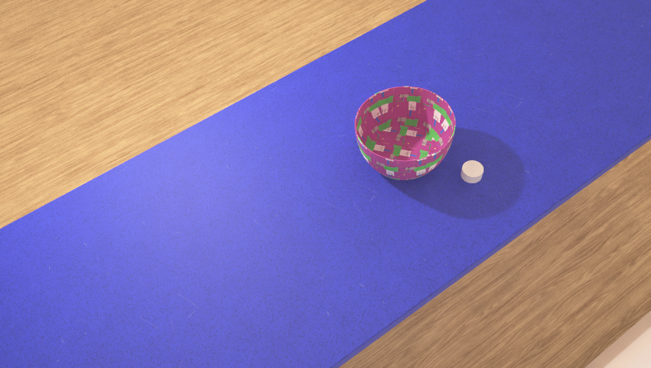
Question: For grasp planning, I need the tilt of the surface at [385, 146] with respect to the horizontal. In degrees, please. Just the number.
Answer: 0

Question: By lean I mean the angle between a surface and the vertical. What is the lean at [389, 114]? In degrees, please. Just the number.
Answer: 20

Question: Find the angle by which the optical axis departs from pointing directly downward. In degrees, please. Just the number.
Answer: 35

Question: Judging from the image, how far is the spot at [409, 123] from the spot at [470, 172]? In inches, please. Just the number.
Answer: 7

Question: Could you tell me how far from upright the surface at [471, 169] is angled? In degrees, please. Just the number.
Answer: 90

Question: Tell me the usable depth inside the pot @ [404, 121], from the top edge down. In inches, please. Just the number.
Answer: 4

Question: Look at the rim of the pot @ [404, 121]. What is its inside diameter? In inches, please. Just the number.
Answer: 7

